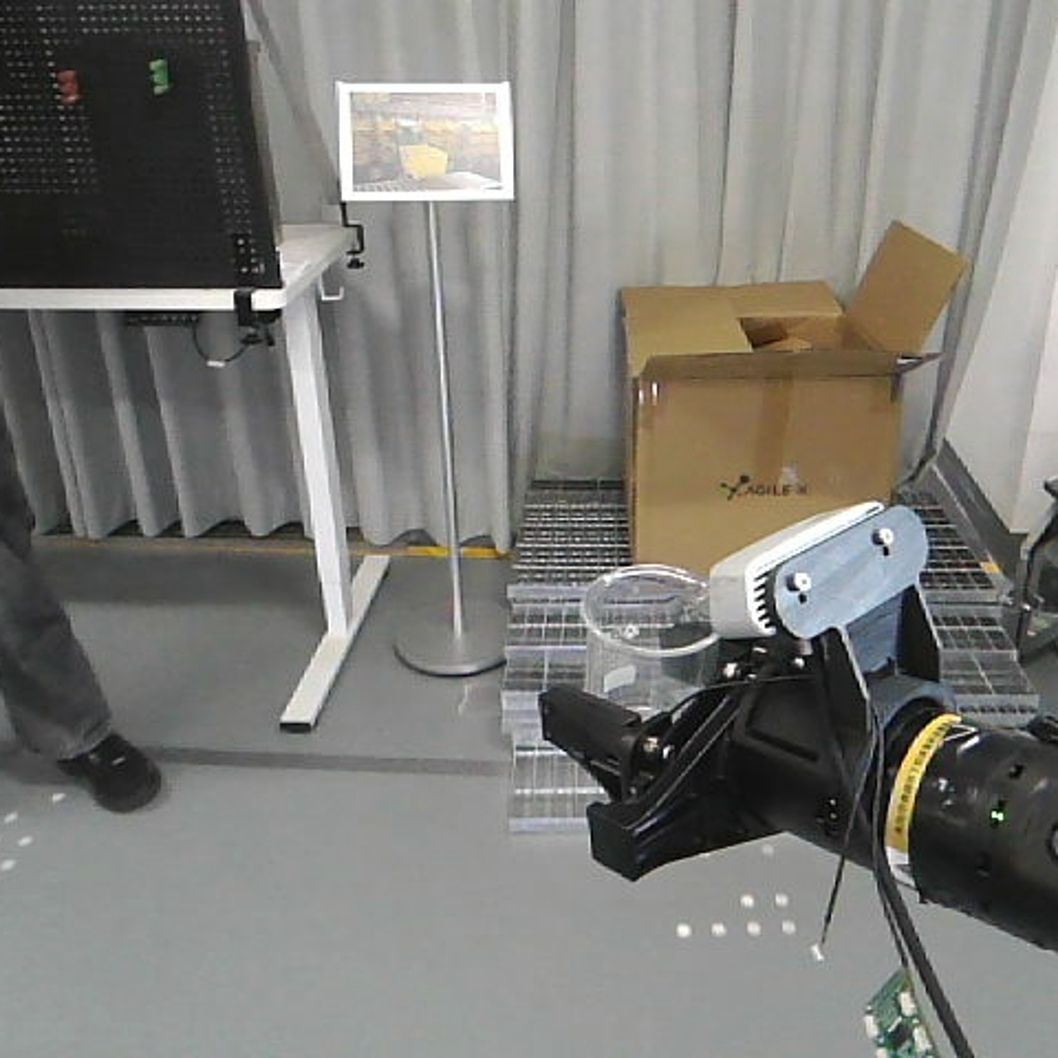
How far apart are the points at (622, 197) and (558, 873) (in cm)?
152.1
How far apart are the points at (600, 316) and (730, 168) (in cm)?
45.2
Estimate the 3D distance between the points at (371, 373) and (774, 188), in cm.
105.2
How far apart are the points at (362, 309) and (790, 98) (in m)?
1.087
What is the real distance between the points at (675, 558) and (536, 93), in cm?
108.5
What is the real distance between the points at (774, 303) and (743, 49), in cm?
53.7
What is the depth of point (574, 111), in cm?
248.4
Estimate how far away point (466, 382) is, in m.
2.694
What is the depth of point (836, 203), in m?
2.482
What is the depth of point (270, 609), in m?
2.524
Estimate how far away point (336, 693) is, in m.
2.214
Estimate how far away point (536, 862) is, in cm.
179.7
